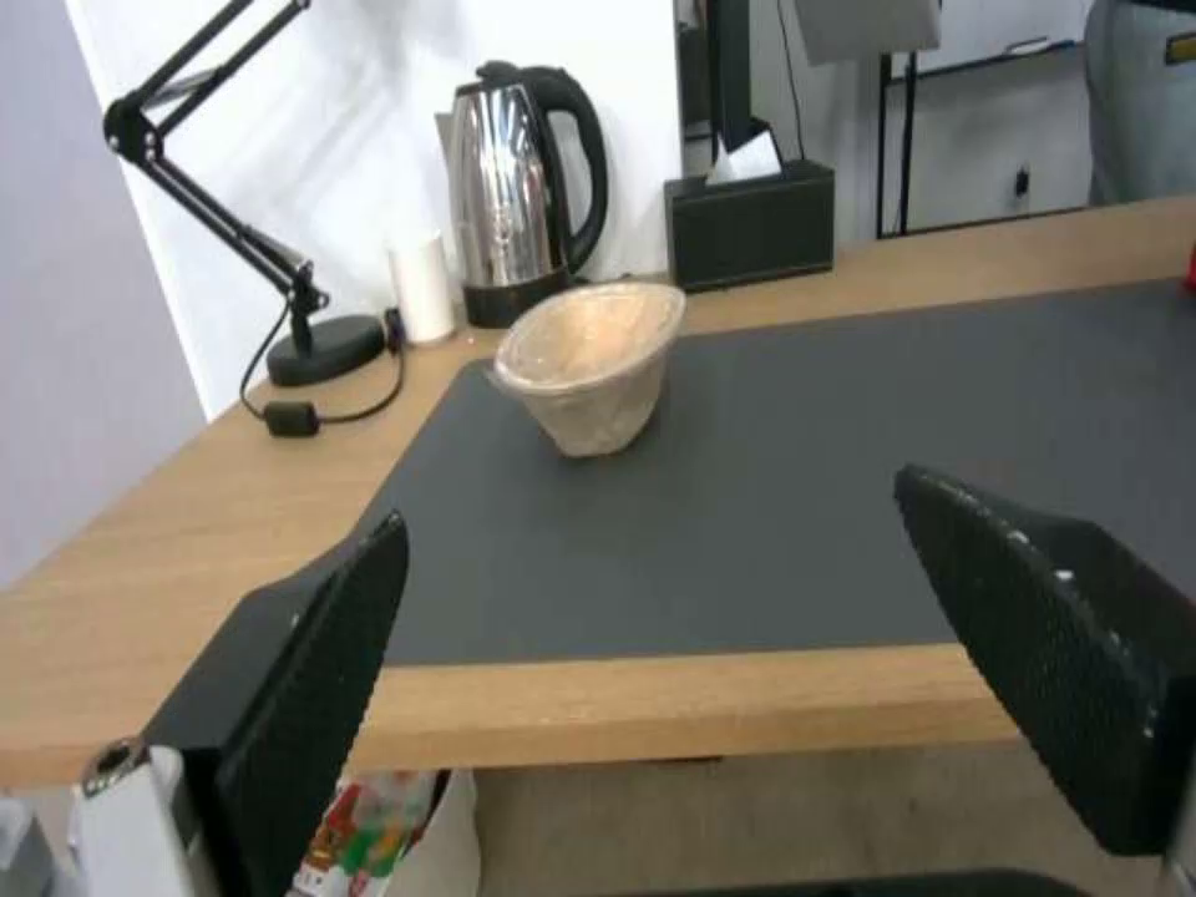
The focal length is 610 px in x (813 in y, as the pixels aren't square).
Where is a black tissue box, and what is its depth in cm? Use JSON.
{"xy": [761, 228], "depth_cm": 75.7}
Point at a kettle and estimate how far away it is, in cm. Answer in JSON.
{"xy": [521, 251], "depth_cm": 75.6}
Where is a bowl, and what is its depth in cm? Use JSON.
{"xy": [592, 325], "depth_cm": 56.5}
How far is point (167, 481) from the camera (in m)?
0.564
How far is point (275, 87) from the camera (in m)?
0.858
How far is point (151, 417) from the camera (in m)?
0.929
